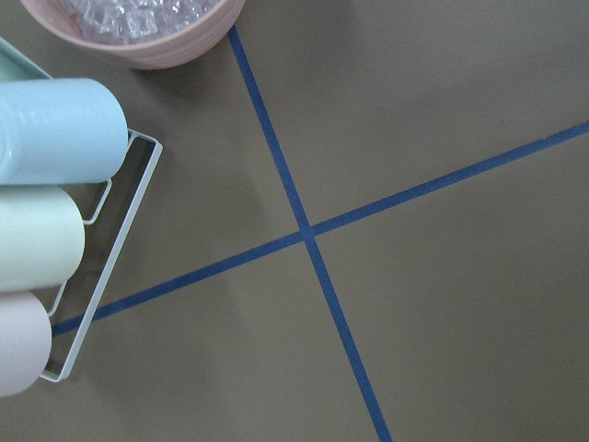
Input: How far from the camera would you say the spot at pixel (369,136) is?
Output: roughly 40 cm
Input: Depth estimate for the spot at pixel (132,152), please.
Output: roughly 41 cm
Input: how far away is the spot at pixel (399,373) from the camera in this shot
Output: roughly 37 cm
Input: From the camera, how far is the spot at pixel (349,90)?
Output: roughly 41 cm
Input: Give me the range from the camera to the spot at pixel (333,196).
Output: roughly 40 cm
Input: Please tell me the depth of the spot at pixel (97,76) as seen from the camera.
Output: roughly 42 cm
